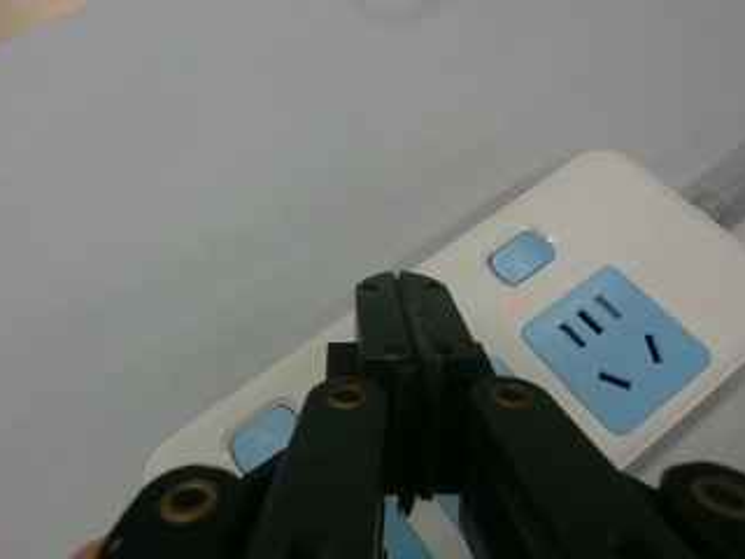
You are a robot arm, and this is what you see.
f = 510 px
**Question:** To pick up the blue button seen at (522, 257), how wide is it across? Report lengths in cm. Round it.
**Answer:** about 1 centimeter

